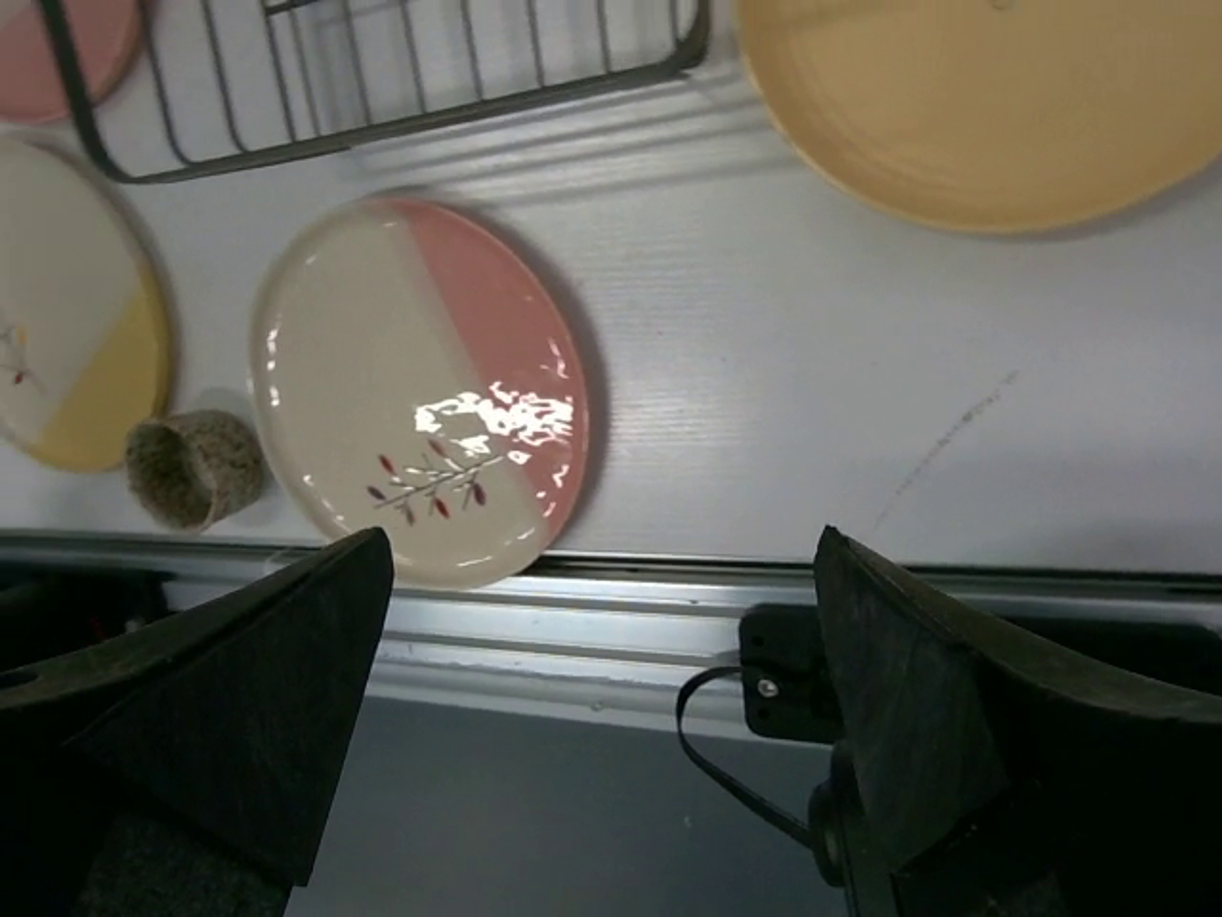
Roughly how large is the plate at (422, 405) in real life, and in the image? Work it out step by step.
Physical size ~ 21.0 cm
Opposite edges: (420, 201), (420, 585)
Size in the image = 585 - 201 = 384 px
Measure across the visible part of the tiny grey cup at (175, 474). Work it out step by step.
Physical size ~ 8.1 cm
Opposite edges: (128, 483), (262, 460)
Size in the image = sqrt((262 - 128)**2 + (483 - 460)**2) = 136 px
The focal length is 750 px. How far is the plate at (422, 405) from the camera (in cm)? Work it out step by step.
Distance from the camera = focal length * physical size / size in the image = 750 * 21.0 / 384 = 41.0 cm
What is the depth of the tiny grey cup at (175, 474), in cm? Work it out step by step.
Distance from the camera = focal length * physical size / size in the image = 750 * 8.1 / 136 = 44.7 cm
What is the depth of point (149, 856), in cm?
7.6
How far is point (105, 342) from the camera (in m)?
0.466
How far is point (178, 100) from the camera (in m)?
0.401
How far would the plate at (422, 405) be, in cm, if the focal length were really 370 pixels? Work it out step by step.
Distance from the camera = focal length * physical size / size in the image = 370 * 21.0 / 384 = 20.2 cm
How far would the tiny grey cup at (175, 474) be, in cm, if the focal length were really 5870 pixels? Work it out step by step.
Distance from the camera = focal length * physical size / size in the image = 5870 * 8.1 / 136 = 349.6 cm
